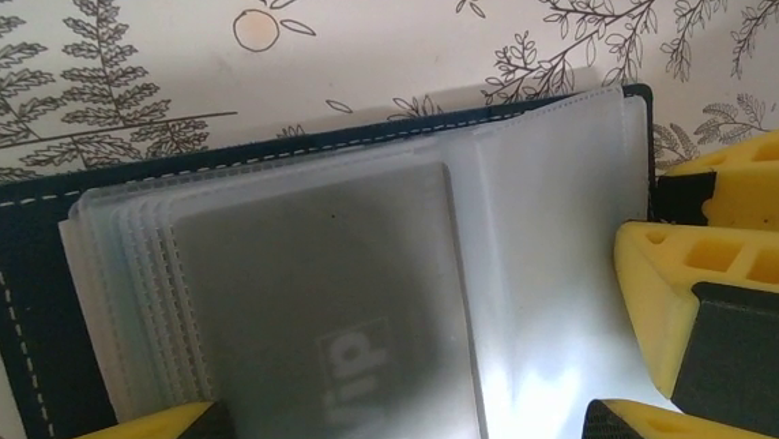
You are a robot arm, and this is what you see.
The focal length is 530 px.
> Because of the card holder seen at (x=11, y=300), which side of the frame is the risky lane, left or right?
left
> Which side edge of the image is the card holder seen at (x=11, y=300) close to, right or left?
left
